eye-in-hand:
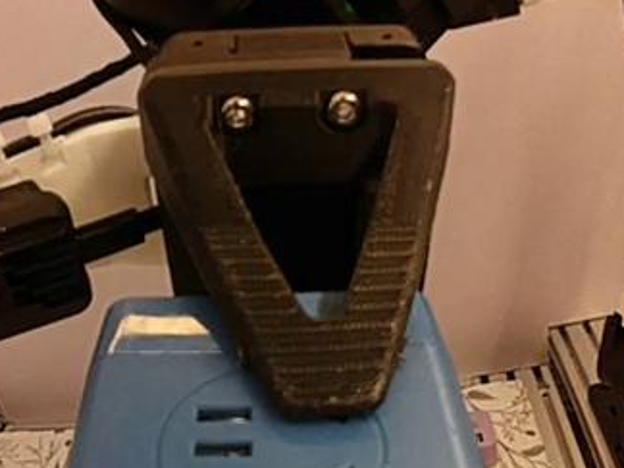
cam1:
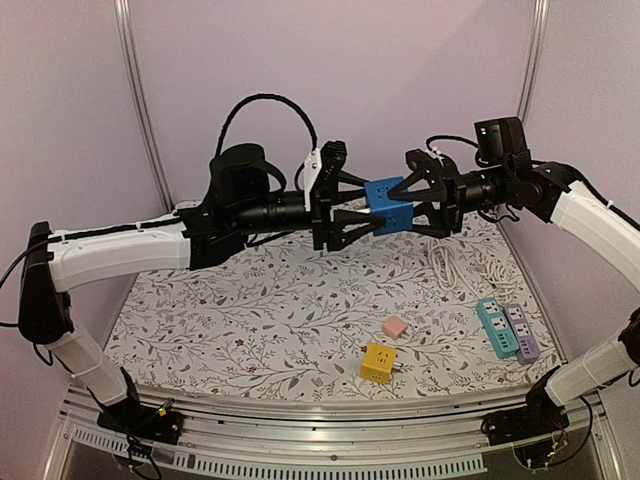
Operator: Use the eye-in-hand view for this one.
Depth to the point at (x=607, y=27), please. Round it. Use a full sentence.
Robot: The point at (x=607, y=27) is at a depth of 0.57 metres.
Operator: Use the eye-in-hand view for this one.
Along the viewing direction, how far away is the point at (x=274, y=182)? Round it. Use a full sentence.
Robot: In camera coordinates, the point at (x=274, y=182) has a depth of 0.13 metres.
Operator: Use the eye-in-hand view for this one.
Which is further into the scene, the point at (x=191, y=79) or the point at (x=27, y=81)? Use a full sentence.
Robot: Ranking the point at (x=191, y=79) and the point at (x=27, y=81) by depth, the farther comes out as the point at (x=27, y=81).
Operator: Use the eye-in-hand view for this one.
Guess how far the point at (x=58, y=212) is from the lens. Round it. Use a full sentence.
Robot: The point at (x=58, y=212) lies at roughly 0.16 metres from the camera.
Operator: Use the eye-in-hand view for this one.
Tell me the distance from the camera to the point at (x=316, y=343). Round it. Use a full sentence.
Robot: As far as I can tell, the point at (x=316, y=343) is 0.10 metres from the camera.
